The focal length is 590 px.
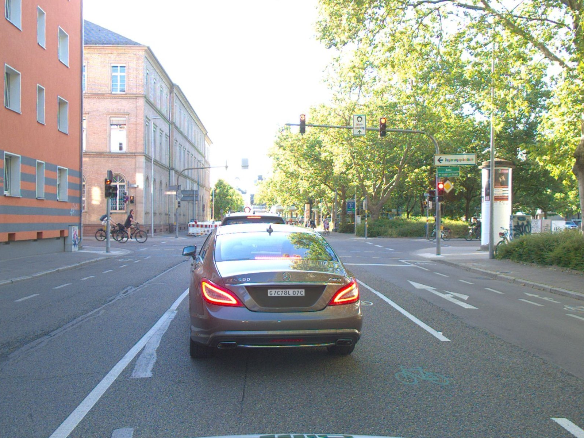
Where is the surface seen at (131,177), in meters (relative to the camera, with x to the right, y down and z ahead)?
(-12.06, -2.99, 43.81)

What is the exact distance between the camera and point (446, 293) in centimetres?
1274

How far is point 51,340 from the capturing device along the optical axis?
7592 mm

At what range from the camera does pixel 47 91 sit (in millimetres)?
22648

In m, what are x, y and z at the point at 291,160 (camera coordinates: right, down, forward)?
(-0.06, -6.79, 71.86)

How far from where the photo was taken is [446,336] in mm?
7937

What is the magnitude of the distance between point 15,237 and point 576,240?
58.9ft

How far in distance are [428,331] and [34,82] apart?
1841 cm

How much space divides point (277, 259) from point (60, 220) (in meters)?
20.7

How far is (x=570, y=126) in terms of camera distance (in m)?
18.2

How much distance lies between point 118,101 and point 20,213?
25263 mm

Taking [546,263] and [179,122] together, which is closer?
[546,263]

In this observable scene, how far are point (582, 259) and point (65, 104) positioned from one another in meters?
20.6

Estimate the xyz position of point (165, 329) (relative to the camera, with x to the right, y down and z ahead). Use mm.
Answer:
(-1755, 1464, 8126)

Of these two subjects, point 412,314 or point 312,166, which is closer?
point 412,314

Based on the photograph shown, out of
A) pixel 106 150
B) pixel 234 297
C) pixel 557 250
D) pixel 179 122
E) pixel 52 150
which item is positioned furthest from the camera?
pixel 179 122

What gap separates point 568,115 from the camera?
55.6 ft

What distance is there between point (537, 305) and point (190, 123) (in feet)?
201

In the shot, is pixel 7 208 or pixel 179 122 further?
pixel 179 122

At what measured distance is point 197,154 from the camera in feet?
250

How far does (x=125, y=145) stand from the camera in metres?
44.3

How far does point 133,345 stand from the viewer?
7162 mm

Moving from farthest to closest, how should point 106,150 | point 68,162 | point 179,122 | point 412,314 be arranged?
1. point 179,122
2. point 106,150
3. point 68,162
4. point 412,314
